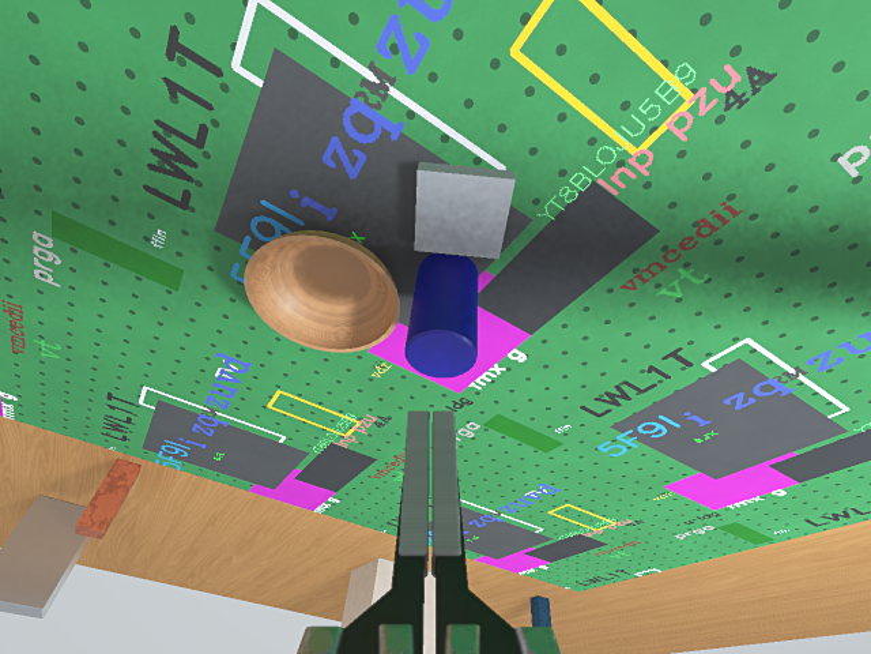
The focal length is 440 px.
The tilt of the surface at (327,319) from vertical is 47°.
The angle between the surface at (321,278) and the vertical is 90°.
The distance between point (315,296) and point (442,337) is 11 cm.
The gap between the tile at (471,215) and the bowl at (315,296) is 2 cm.
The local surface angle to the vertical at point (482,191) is 90°.
